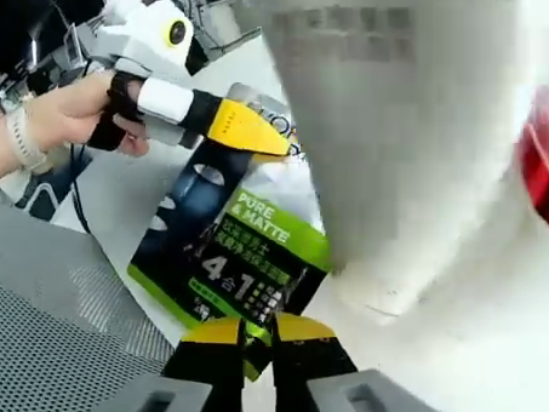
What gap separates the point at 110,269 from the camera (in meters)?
0.210

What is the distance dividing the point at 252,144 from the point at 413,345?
150 mm

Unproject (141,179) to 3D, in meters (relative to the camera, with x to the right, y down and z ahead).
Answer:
(-0.158, -0.031, 0.274)

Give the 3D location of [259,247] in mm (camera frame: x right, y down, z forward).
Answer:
(-8, 23, 141)

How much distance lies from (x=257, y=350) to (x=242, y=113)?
5.27 inches

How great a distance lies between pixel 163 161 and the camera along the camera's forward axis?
0.284 metres

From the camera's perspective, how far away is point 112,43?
12.6 cm

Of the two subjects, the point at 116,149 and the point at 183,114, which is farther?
the point at 116,149

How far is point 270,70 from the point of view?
36.7 centimetres

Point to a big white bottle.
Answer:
(407, 92)

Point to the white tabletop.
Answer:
[505,359]

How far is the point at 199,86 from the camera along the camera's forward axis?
0.411 m

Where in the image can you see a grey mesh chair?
(7, 322)

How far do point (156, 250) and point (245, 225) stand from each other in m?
0.063

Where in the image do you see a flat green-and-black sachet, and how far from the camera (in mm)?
(238, 257), 142 mm

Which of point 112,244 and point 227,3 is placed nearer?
point 112,244

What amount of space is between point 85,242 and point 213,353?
0.811 feet

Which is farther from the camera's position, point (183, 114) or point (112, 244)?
point (112, 244)

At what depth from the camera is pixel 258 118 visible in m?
0.144

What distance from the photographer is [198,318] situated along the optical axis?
137 millimetres

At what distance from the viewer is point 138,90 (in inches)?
5.04
